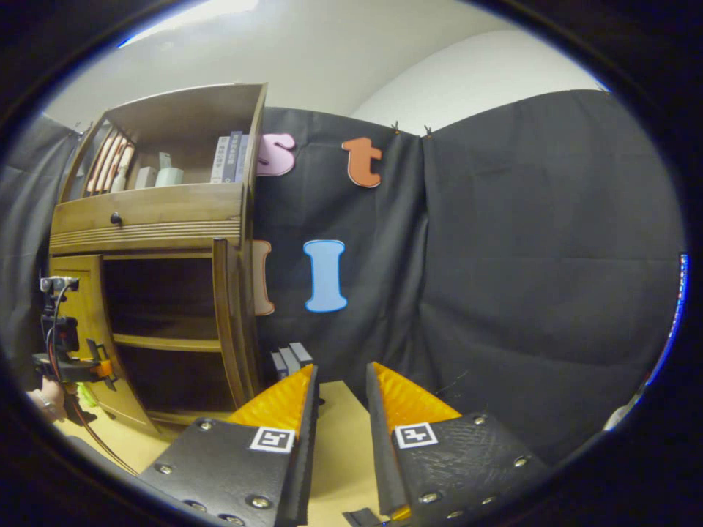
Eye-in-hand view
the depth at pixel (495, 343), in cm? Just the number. 64
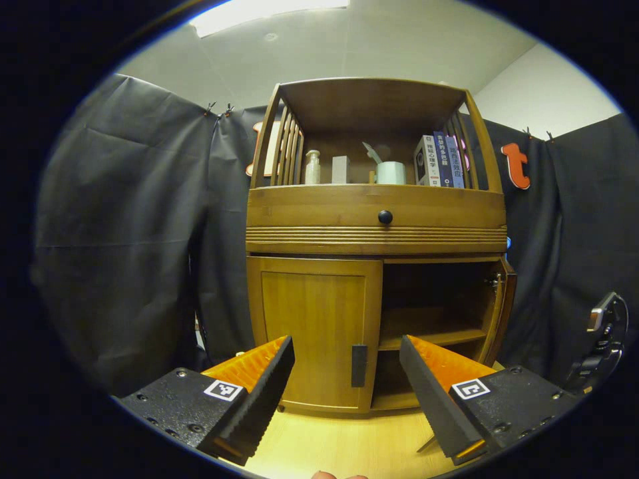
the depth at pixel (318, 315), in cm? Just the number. 38
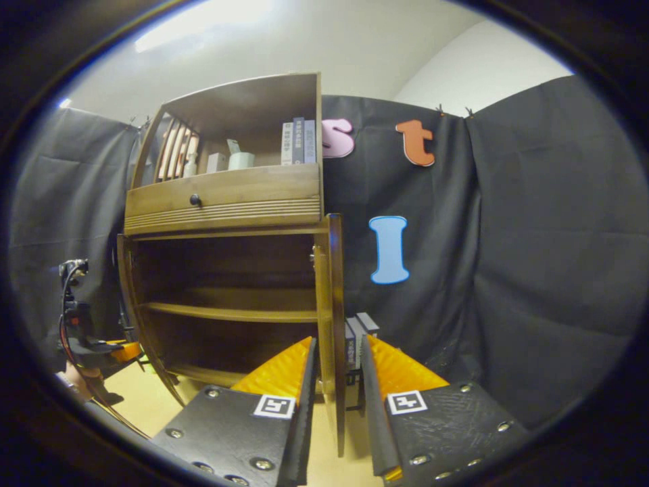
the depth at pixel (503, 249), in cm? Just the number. 64
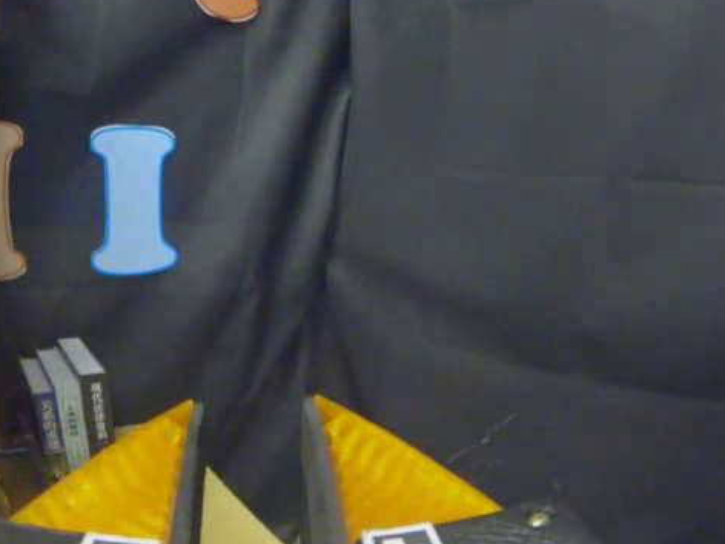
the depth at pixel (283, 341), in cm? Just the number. 102
